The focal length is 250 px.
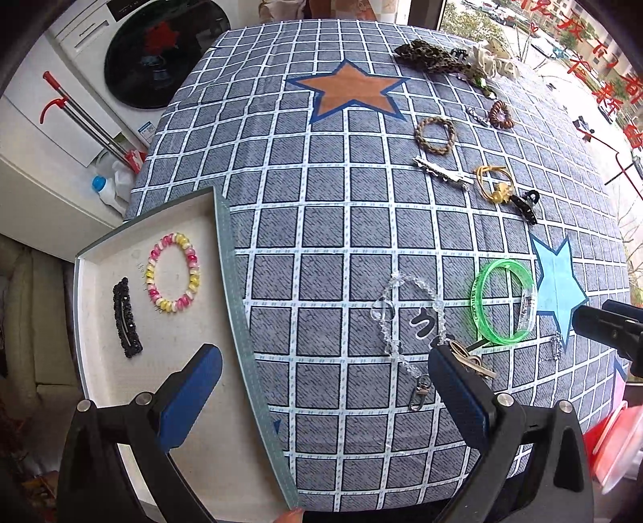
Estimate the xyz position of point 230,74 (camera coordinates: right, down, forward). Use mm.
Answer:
(-143, -305, 266)

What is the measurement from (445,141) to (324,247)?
0.613ft

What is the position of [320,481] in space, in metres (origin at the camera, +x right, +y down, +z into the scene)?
(-0.004, 0.181, 0.162)

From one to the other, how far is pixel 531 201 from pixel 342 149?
0.213m

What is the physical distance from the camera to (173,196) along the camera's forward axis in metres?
0.231

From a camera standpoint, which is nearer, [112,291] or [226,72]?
[112,291]

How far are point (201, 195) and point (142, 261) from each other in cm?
10.0

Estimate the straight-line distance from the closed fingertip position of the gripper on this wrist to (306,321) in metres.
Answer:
0.064

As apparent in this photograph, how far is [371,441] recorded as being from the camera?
16.8 cm

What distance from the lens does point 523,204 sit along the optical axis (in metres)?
0.194

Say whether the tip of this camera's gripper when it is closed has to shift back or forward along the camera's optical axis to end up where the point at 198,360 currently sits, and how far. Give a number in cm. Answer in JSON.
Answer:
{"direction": "back", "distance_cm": 4.2}

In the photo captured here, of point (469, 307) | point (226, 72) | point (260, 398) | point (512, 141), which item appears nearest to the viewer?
point (260, 398)

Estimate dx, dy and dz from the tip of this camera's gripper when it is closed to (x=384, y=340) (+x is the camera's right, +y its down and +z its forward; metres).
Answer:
(0.048, 0.017, 0.056)

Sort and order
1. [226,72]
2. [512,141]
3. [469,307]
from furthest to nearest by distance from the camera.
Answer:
[226,72] > [512,141] > [469,307]

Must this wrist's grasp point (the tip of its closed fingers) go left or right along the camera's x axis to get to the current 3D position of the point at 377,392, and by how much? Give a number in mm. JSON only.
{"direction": "right", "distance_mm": 42}

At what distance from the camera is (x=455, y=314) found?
7.41 inches

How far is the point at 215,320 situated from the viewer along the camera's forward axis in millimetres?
193

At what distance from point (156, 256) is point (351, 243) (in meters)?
0.187

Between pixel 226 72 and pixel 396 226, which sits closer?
pixel 396 226

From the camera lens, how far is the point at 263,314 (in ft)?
0.645

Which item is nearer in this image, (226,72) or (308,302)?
(308,302)

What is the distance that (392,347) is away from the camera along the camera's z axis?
0.606 feet

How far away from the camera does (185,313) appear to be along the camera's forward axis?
0.638 feet

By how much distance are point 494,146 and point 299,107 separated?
24.4 centimetres

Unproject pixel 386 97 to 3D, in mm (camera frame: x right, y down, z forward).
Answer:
(75, -215, 239)

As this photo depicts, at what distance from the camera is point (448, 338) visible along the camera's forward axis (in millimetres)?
184

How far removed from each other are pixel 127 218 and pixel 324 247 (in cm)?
24.5
